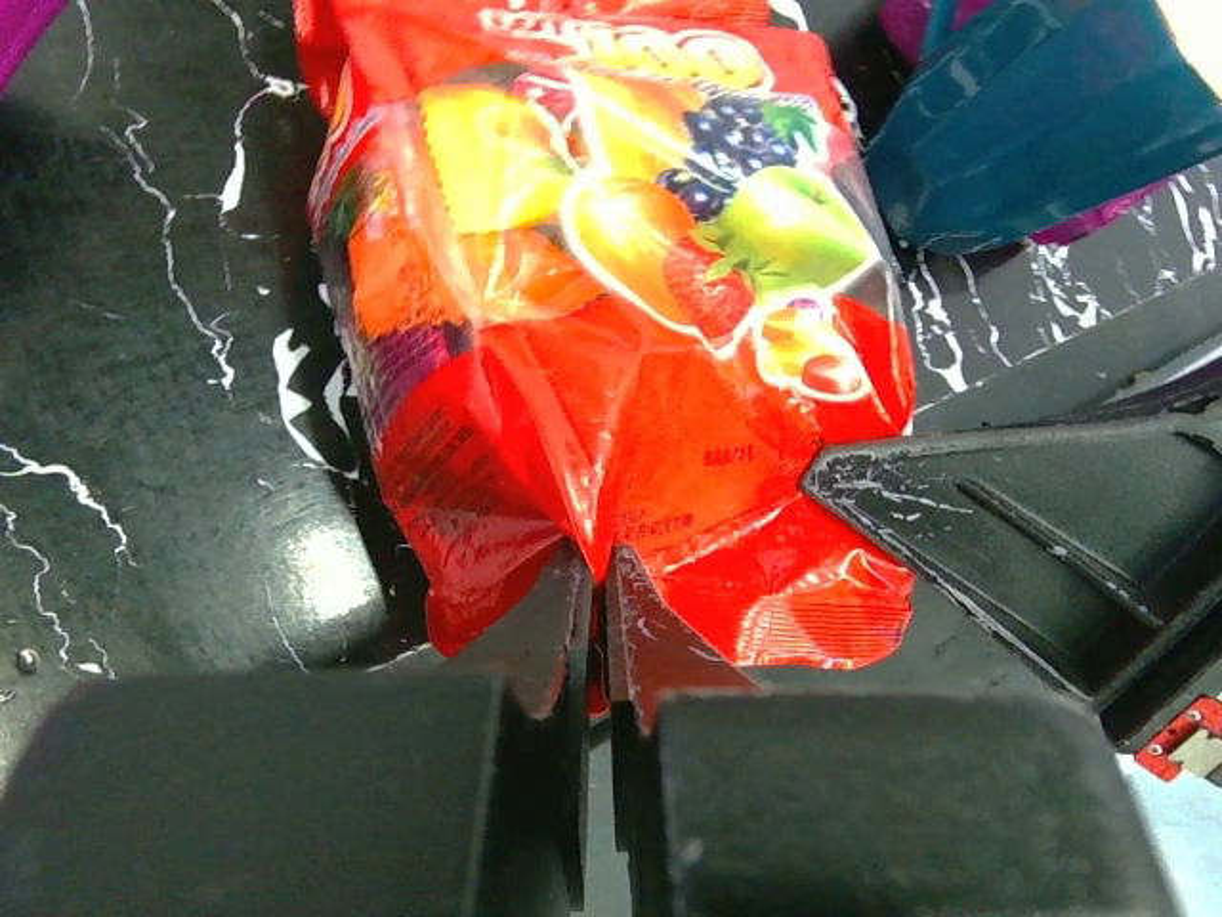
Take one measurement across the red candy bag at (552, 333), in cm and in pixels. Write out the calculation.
True size ≈ 12.1 cm
Opposite edges: (340, 333), (904, 333)
Apparent size = 904 − 340 = 564 px
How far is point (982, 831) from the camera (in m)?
0.030
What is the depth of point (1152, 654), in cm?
15.3
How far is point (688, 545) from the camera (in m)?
0.161
